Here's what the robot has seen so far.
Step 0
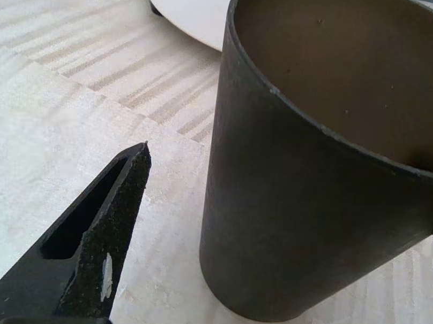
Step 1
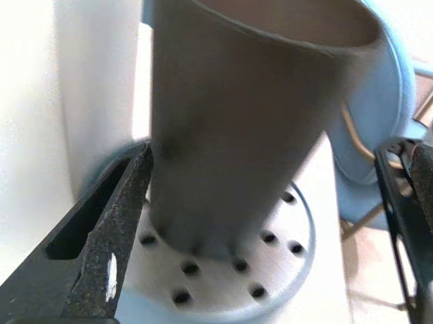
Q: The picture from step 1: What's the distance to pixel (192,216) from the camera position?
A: 154 millimeters
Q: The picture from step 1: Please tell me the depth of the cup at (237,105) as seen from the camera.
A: 114 millimeters
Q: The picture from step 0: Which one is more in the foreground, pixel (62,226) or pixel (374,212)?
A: Pixel (374,212)
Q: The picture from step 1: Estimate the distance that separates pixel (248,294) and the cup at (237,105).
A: 92 millimeters
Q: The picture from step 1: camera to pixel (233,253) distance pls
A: 170 millimeters
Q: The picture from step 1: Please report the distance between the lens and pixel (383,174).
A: 413 millimeters
